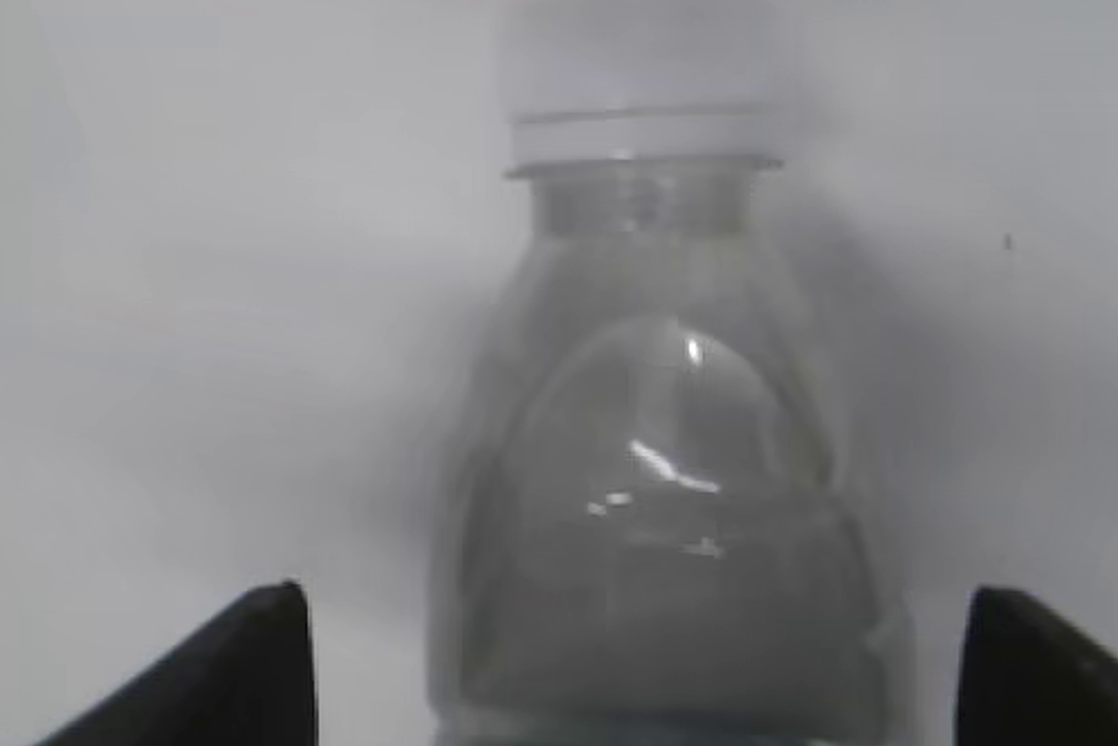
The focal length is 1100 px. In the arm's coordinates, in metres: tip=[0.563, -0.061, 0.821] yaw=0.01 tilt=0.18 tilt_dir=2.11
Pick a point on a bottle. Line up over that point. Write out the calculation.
Bottle: pixel (665, 616)
Where the gripper would land: (646, 549)
Error right in the image ≈ 0.003 m
Error up in the image ≈ -0.009 m
Image right, in the arm's axes = (cos(yaw), sin(yaw)) = (cos(0.01), sin(0.01)) = (1.000, 0.010)
Image up, in the arm's axes = (-sin(yaw), cos(yaw)) = (-0.010, 1.000)
Move = error right × image right + error up × image up = 0.003 × (1.000, 0.010) + (-0.009) × (-0.010, 1.000) = (0.003, -0.009) m
New position = tip + move = (0.563, -0.061) + (0.003, -0.009) = (0.566, -0.070) m
Length of the move = √(0.003² + (-0.009)²) = 0.009 m
Lined up before moving (within 0.02 m)? 0.009 < 0.02, so yes
